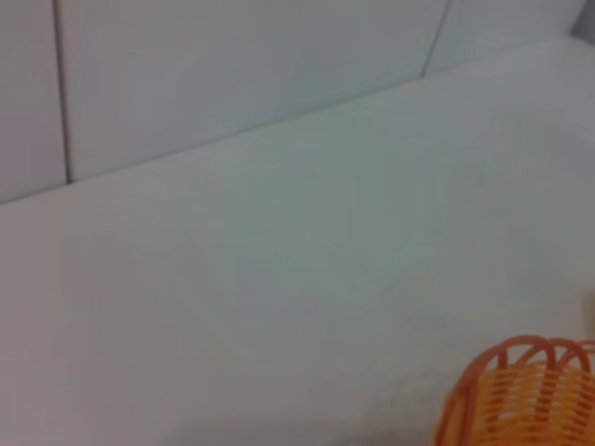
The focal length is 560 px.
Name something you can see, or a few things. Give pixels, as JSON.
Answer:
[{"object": "basket", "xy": [521, 395]}]

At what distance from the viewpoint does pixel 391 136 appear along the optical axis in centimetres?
49.1

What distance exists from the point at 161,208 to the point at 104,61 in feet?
0.32

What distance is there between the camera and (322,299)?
1.120 ft

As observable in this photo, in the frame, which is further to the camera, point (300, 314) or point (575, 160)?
point (575, 160)

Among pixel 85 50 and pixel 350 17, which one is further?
pixel 350 17

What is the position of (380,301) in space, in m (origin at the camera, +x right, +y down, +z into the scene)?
(0.055, 0.047, 0.349)

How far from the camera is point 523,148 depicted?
0.52 metres

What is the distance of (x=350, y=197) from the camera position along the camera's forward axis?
1.372ft

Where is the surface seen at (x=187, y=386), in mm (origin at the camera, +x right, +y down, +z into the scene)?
(-52, 80, 285)

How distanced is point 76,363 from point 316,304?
135 mm

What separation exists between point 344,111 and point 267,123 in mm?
86

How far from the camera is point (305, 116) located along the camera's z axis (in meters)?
0.48

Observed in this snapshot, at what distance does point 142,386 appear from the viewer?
0.28 meters

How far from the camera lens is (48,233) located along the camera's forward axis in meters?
0.34

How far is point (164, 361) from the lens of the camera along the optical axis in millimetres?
292

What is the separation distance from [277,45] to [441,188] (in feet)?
0.55
